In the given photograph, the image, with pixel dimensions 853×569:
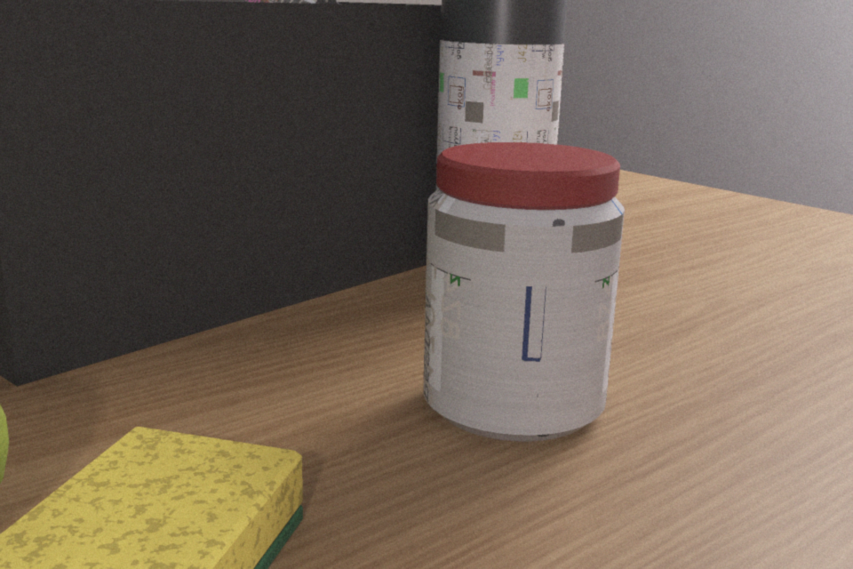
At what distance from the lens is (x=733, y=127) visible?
3832 millimetres

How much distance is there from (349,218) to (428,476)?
9.36 inches

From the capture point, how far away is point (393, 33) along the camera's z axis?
53.5 cm

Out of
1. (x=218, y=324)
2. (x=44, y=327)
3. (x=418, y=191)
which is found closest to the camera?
(x=44, y=327)

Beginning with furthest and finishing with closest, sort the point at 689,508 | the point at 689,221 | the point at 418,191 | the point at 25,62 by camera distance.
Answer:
the point at 689,221
the point at 418,191
the point at 25,62
the point at 689,508

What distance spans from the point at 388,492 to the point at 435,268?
0.304 feet

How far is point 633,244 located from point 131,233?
1.269 feet

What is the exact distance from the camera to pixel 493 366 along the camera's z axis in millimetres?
353

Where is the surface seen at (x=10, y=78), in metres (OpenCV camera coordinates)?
(-0.176, -0.087, 0.373)

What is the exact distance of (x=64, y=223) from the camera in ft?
1.331

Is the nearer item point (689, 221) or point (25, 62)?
point (25, 62)

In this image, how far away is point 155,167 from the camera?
1.425 feet

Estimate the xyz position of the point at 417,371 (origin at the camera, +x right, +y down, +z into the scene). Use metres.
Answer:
(-0.005, 0.043, 0.434)

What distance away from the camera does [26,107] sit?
0.381 m

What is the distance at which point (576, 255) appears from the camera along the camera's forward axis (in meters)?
0.341

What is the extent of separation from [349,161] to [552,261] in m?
0.225

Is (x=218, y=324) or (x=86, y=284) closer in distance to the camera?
(x=86, y=284)

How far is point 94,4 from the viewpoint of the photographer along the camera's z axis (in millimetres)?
393

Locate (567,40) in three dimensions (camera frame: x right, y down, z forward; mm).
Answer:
(786, -1362, 4945)

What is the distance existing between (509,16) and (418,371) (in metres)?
0.214

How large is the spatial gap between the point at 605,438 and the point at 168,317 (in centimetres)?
23.2

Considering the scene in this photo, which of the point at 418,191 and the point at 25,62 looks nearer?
the point at 25,62

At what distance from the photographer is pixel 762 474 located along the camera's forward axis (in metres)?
0.347
